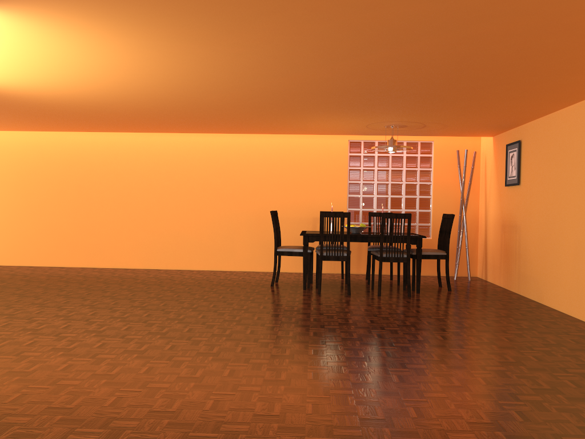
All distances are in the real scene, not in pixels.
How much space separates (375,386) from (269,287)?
9.66 ft

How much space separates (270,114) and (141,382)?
3054mm

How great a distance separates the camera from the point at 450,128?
542 cm

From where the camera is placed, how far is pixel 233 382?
7.87 ft

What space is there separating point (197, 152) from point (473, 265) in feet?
12.5

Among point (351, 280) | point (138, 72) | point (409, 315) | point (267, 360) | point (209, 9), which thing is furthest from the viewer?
point (351, 280)

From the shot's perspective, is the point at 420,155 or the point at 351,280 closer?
the point at 351,280

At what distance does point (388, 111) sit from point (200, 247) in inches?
126

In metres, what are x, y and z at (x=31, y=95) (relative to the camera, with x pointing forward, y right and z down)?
(4.15, -2.14, -1.02)

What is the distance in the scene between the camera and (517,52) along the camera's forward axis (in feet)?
9.24

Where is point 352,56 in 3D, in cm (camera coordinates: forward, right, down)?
(295, 35, -95)

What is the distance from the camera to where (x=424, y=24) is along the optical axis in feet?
7.94

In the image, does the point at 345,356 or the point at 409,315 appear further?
the point at 409,315

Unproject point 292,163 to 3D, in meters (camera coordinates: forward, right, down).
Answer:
(6.51, 0.00, -0.72)

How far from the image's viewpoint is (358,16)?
2.33 m

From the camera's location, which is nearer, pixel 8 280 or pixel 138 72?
pixel 138 72

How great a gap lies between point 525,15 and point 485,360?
179cm

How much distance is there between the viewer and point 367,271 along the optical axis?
5.97 m

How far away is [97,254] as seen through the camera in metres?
6.65

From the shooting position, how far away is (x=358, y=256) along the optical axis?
6505 millimetres

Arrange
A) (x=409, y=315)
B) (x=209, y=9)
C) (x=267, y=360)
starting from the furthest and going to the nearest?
1. (x=409, y=315)
2. (x=267, y=360)
3. (x=209, y=9)

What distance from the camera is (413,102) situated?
4.16 metres

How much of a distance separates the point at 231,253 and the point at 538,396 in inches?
185
